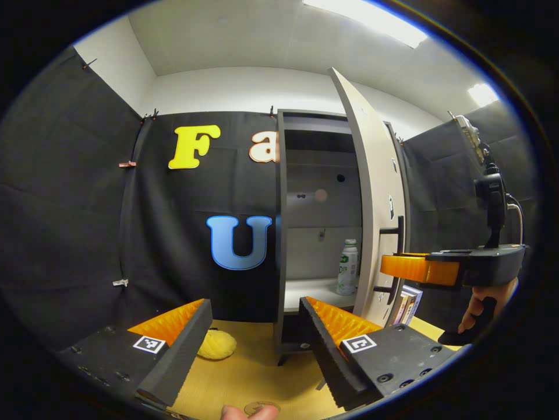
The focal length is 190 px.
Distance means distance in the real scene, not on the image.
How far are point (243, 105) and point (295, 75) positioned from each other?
557 millimetres

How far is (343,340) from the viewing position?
0.237 ft

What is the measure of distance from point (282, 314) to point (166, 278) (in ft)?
2.32

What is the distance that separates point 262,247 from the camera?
867mm

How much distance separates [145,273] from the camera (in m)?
0.74

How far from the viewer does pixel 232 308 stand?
815mm

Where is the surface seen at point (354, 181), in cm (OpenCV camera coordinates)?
(34.4, -14.3, 78.8)

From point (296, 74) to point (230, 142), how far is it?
906 millimetres

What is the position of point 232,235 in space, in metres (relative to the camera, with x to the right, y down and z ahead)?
(-0.222, 0.141, 0.860)

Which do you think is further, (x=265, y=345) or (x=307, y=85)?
(x=307, y=85)

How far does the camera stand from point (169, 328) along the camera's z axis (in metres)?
0.08

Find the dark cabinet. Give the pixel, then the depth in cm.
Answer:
[282, 233], 44.3 cm

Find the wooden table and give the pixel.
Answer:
(255,373)

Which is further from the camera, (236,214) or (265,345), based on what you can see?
(236,214)

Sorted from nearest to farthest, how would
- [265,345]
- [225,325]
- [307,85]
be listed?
[265,345] < [225,325] < [307,85]

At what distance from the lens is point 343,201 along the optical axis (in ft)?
2.56

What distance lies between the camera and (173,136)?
0.88 metres

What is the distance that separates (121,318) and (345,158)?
145.6 cm

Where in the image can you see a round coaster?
(250, 408)

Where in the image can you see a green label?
(347, 267)

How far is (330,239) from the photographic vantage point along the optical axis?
76.5cm
